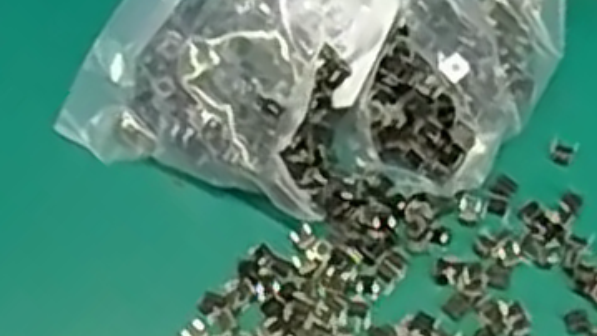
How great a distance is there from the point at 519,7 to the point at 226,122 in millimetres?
100

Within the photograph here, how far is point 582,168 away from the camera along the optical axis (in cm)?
35.3

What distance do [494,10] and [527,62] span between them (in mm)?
19

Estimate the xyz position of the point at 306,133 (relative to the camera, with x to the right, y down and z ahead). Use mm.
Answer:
(3, -10, 343)

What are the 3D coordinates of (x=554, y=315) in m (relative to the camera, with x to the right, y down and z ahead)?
(0.075, 0.043, 0.330)

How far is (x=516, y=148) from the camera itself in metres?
0.353

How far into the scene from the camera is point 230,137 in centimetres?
33.1

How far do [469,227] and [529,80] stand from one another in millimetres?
51

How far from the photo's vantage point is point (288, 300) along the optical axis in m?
0.331

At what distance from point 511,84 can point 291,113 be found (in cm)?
7.4

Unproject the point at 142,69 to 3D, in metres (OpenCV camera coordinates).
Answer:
(-0.047, -0.030, 0.349)

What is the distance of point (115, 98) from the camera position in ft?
1.159

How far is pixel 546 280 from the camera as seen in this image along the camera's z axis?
1.097 ft

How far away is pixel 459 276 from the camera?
33.5 centimetres

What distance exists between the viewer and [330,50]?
1.152 feet

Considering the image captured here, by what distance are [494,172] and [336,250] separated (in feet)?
0.182

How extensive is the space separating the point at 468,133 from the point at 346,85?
0.040 metres

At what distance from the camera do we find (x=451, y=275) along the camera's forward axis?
335mm
